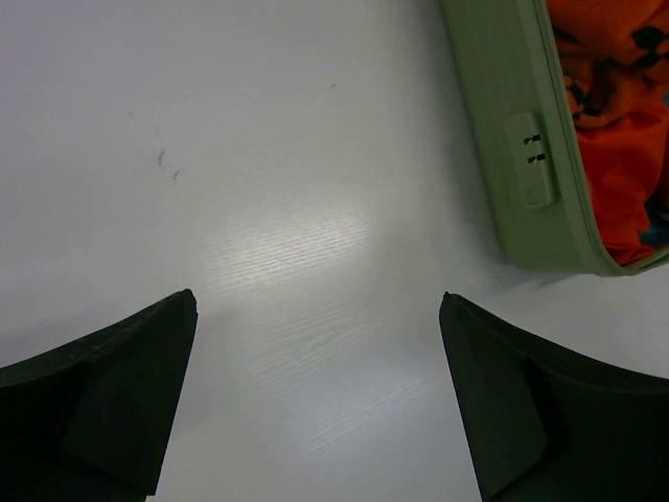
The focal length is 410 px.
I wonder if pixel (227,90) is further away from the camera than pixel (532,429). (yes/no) Yes
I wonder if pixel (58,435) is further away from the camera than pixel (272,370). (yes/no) No
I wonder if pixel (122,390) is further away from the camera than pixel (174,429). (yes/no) No
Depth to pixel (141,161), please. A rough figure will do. Close to 307 millimetres.
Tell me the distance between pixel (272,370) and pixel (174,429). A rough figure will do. Roughly 83 millimetres in a straight line.
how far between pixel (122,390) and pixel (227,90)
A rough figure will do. approx 297 millimetres
